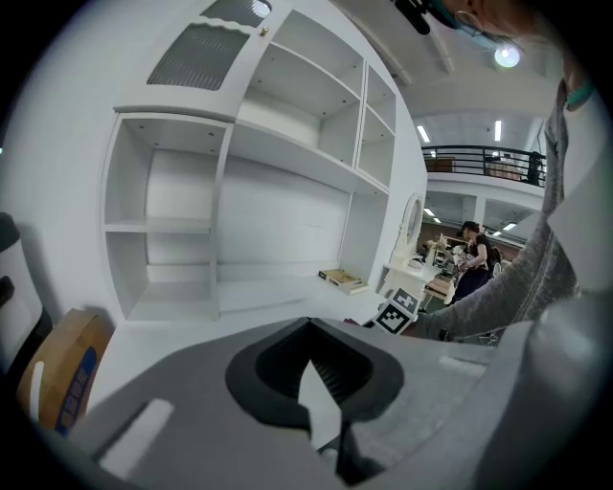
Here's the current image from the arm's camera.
estimated depth of pixel (424, 147) ... 2.89 m
farther from camera (pixel (249, 221) vs pixel (180, 211)) ... pixel (249, 221)
measured distance pixel (349, 171) to pixel (343, 258) ... 0.54 m
farther one between pixel (321, 274) and pixel (394, 257) ... pixel (394, 257)
pixel (349, 171) z-depth ... 0.47 m
real distance pixel (424, 147) to pixel (249, 221) ... 4.98 m
